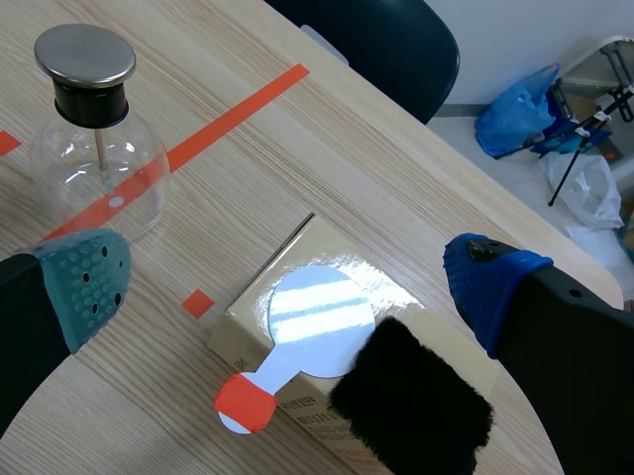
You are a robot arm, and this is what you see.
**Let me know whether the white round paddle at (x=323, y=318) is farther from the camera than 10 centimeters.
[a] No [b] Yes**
[b] Yes

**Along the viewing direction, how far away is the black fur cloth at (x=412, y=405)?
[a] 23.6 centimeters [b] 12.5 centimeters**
[a] 23.6 centimeters

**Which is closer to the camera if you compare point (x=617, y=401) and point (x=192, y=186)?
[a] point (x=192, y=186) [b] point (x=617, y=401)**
[b] point (x=617, y=401)

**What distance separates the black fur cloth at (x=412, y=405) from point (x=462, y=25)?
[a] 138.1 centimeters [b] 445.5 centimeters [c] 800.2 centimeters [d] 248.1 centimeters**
[a] 138.1 centimeters

